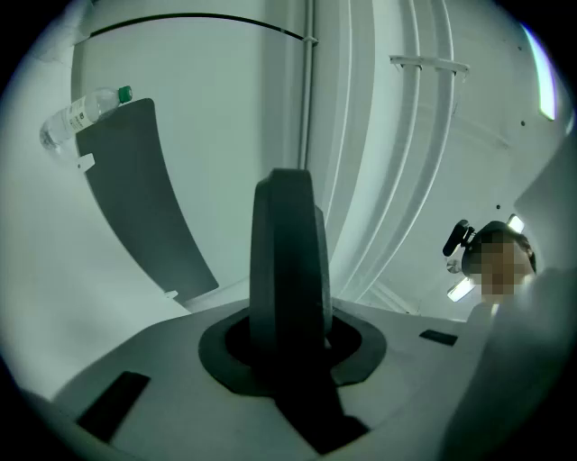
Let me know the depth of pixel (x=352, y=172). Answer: 80.0 centimetres.
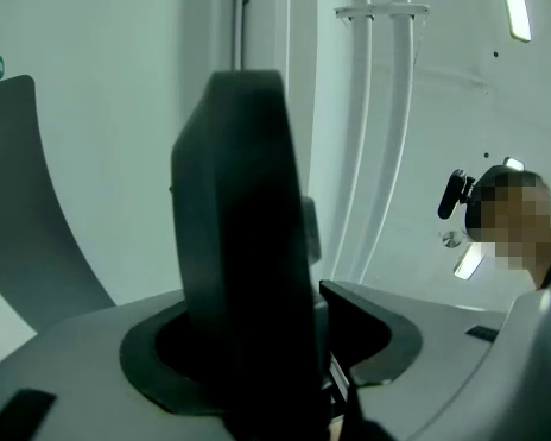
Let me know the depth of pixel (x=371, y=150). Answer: 75.3 centimetres.
